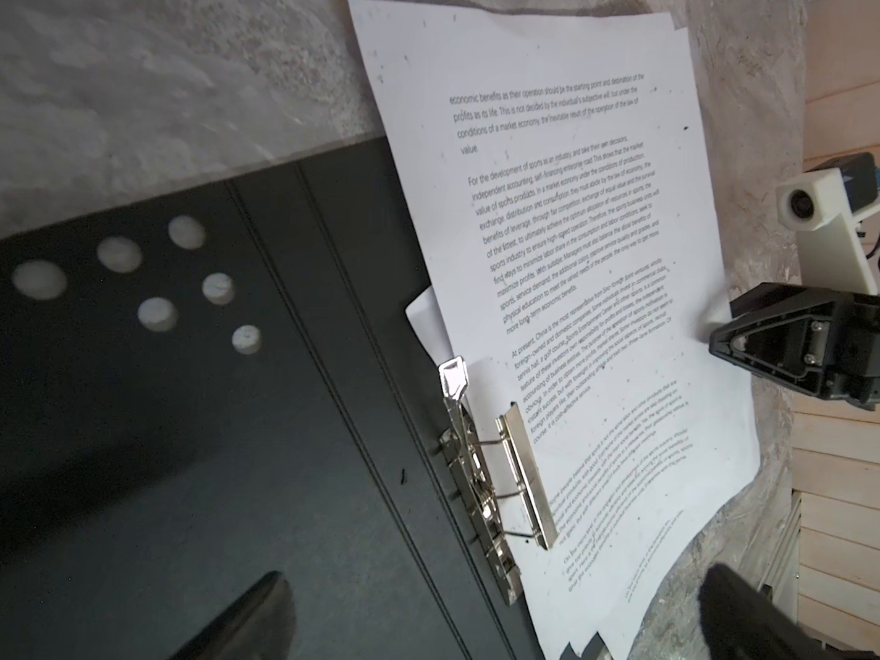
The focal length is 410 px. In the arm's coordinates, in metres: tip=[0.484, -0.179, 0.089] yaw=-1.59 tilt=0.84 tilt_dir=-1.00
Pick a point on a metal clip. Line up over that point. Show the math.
Metal clip: pixel (460, 439)
Where the gripper would land: (351, 500)
Offset right in the image ~ 0.048 m
Offset up in the image ~ 0.014 m
Image right, in the arm's axes = (cos(yaw), sin(yaw)) = (cos(-1.59), sin(-1.59)) = (-0.019, -1.000)
Image up, in the arm's axes = (-sin(yaw), cos(yaw)) = (1.000, -0.019)
Move = offset right * image right + offset up * image up = 0.048 * (-0.019, -1.000) + 0.014 * (1.000, -0.019) = (0.013, -0.048) m
Target = tip + move = (0.484, -0.179) + (0.013, -0.048) = (0.497, -0.227) m
Distance to move = sqrt(0.013**2 + (-0.048)**2) = 0.050 m
Lined up before the move (within 0.02 m)? 0.050 >= 0.02, so no
